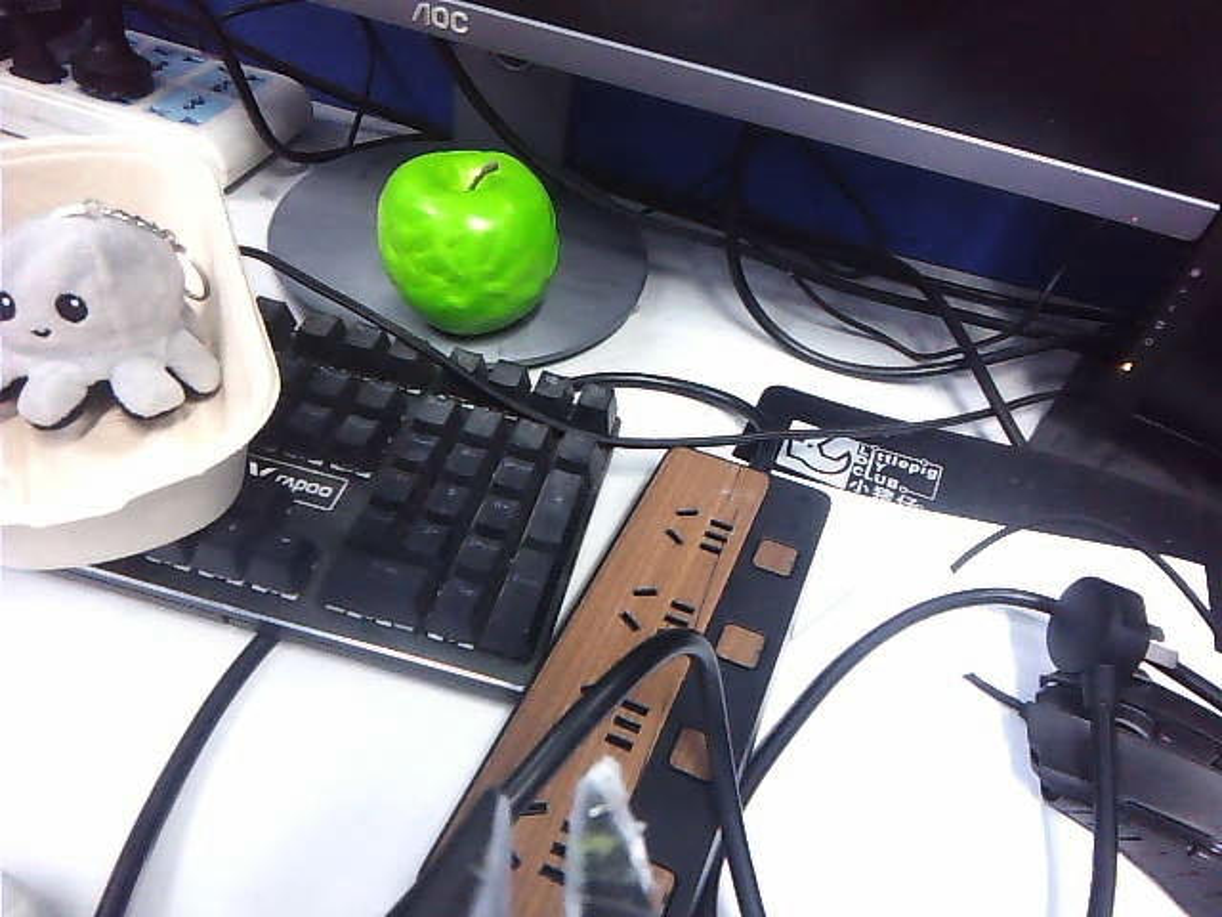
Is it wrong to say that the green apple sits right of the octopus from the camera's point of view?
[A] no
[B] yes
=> A
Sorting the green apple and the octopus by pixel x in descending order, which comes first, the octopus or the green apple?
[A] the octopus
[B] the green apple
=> B
